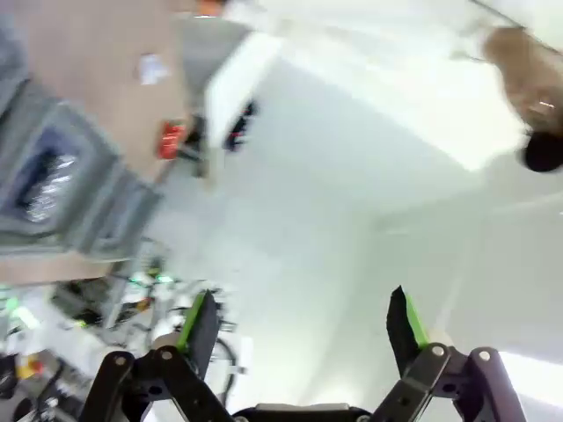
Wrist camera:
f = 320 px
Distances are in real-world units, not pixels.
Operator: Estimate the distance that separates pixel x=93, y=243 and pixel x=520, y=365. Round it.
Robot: 1.9 m
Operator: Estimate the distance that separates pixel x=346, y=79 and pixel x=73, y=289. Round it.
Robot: 2.4 m
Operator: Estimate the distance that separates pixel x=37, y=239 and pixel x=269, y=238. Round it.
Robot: 3.4 m
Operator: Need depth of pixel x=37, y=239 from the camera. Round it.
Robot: 0.4 m
